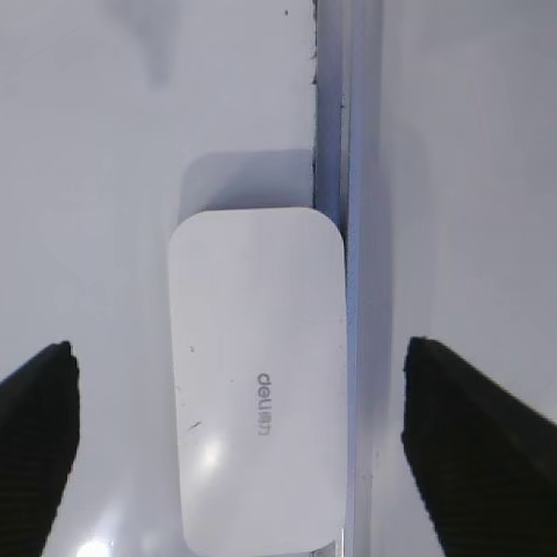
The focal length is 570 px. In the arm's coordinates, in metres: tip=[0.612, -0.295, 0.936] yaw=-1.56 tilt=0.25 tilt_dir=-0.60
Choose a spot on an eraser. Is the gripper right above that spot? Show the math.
Eraser: at (257, 411)
Where the gripper would land: (206, 286)
Gap right in the image: about 0.016 m
Gap up in the image: about -0.044 m
Image right, in the arm's axes = (cos(yaw), sin(yaw)) = (cos(-1.56), sin(-1.56)) = (0.011, -1.000)
Image up, in the arm's axes = (-sin(yaw), cos(yaw)) = (1.000, 0.011)
Move = gap right * image right + gap up * image up = 0.016 * (0.011, -1.000) + (-0.044) * (1.000, 0.011) = (-0.044, -0.016) m
Goal = tip + move = (0.612, -0.295) + (-0.044, -0.016) = (0.568, -0.311) m
Length of the move = sqrt((-0.044)^2 + (-0.016)^2) = 0.047 m
Lined up (within 0.02 m)? 0.047 >= 0.02, so no
